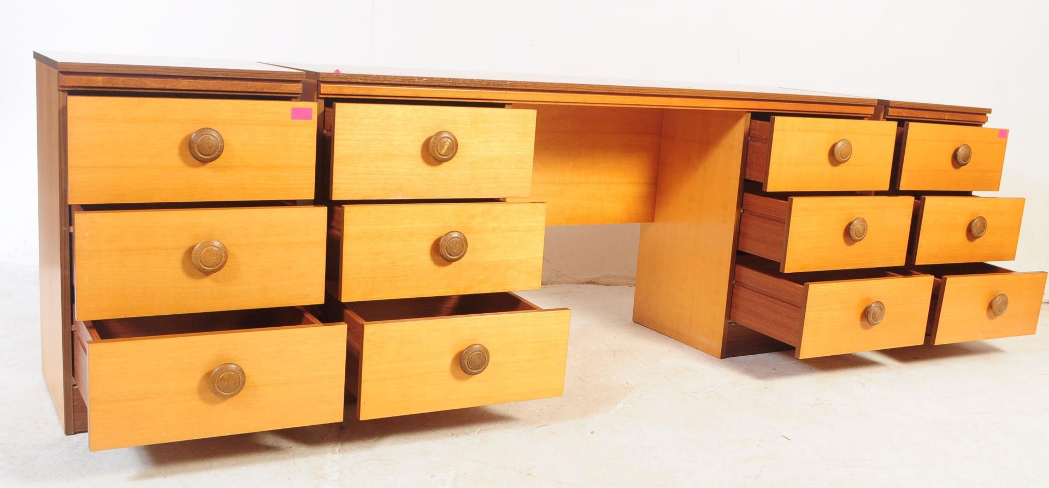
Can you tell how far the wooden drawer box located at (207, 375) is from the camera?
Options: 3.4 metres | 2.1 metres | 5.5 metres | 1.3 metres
2.1 metres
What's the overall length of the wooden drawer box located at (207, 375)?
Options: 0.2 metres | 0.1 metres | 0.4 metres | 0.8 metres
0.4 metres
